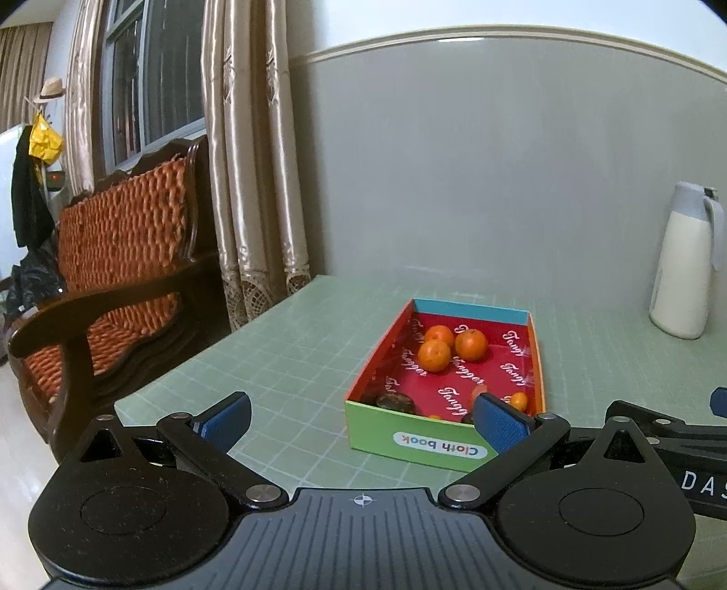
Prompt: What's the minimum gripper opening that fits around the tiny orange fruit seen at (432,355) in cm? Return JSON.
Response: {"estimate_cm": 3.8}

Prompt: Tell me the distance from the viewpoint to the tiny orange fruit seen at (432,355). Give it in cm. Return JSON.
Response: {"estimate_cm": 38.4}

